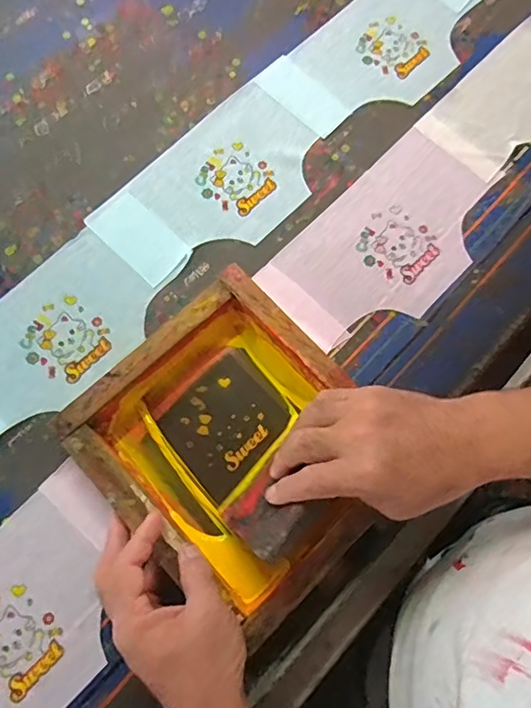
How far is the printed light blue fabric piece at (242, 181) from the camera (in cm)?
57.2
